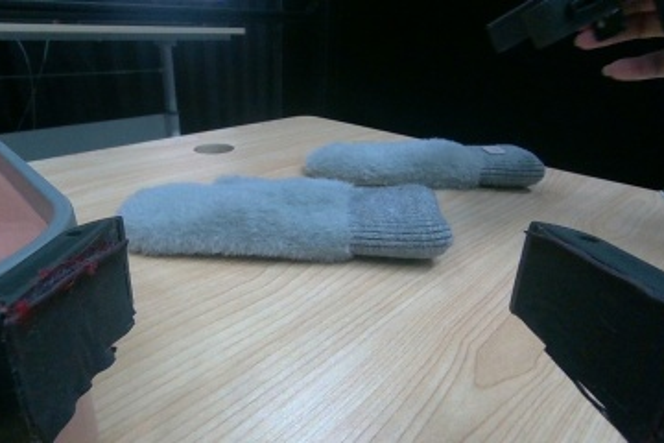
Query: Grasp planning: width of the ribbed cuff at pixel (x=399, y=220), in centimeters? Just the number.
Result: 5.9
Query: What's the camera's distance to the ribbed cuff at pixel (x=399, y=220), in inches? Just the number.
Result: 9.6
